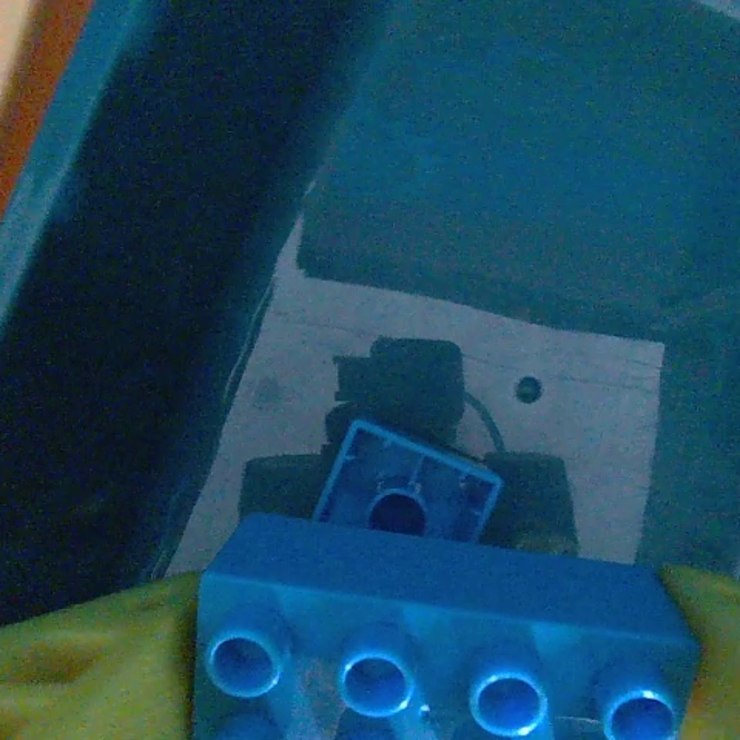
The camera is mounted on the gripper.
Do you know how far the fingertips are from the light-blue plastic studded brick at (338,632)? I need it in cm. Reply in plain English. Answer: Roughly 2.2 cm.
